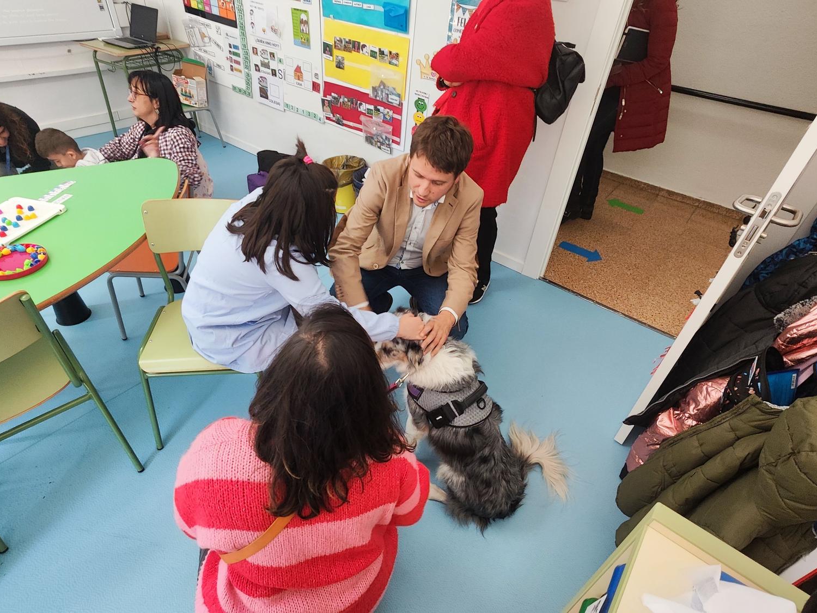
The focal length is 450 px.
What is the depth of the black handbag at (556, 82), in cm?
210.0
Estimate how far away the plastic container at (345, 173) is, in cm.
335.9
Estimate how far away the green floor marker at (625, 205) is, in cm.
387.8
